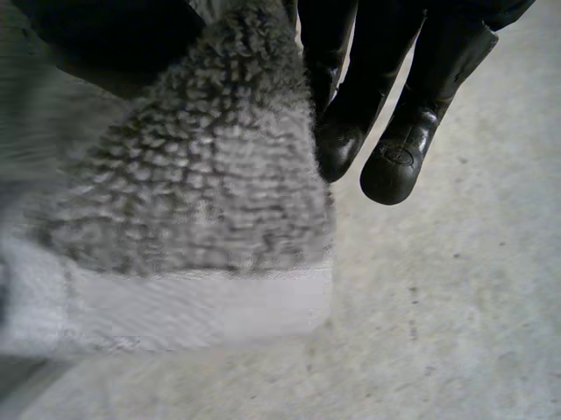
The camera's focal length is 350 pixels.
How much more depth does pixel (545, 109) have than pixel (252, 367)? Report lengths in centimetres. 30.4 cm
Looking at this photo, what's the depth of pixel (394, 357)? Report lengths in centimetres. 61.0 cm
In this picture, how far from the camera is pixel (463, 352)? Report lengths in centimetres. 65.2 cm
I need to know if pixel (380, 326) is closer than 30 cm to the camera. Reply YES or NO. NO
Guess how far pixel (392, 310) is from the lens. Report lengths in centimetres. 62.5 cm
Compute the norm of the vector from pixel (252, 367) to pixel (545, 109). Report lengths in centimetres. 90.5 cm
